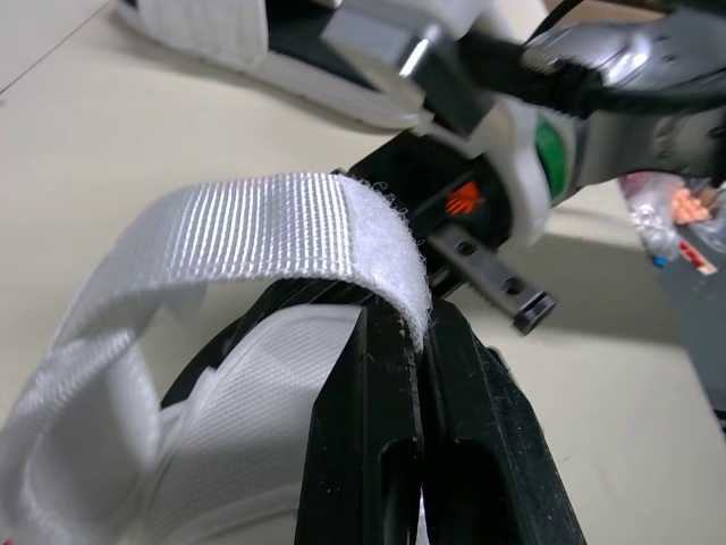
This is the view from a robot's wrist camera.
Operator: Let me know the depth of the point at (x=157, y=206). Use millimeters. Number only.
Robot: 80
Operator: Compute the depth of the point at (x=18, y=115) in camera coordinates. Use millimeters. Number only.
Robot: 274
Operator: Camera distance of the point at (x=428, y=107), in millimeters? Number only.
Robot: 120
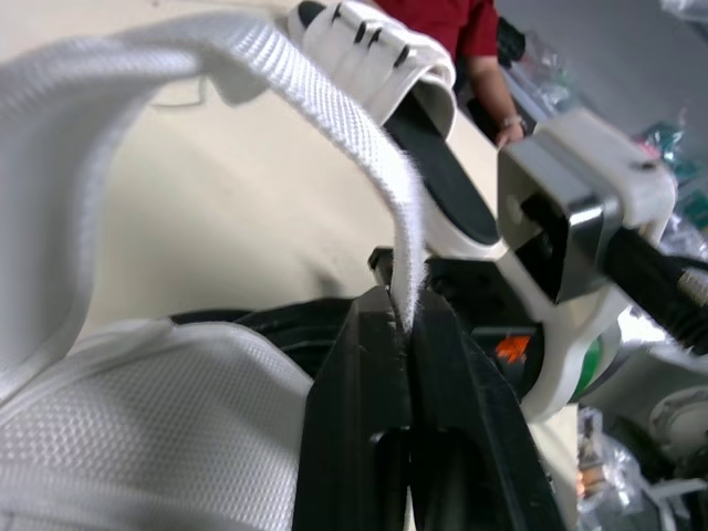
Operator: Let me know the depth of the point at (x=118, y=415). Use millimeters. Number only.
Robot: 87
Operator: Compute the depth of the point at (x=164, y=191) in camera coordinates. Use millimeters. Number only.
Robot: 199
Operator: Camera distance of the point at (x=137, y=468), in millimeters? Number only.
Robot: 84
